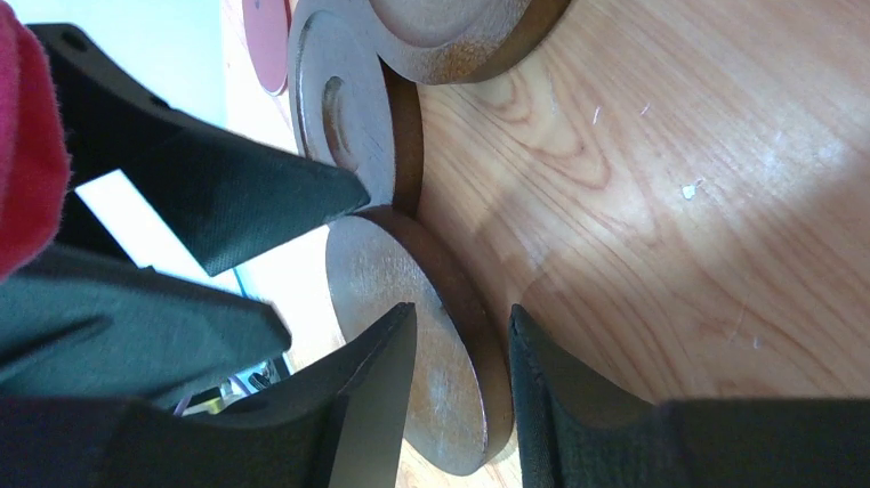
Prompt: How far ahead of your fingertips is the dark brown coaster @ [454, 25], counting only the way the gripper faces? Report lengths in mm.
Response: Estimated 43 millimeters.

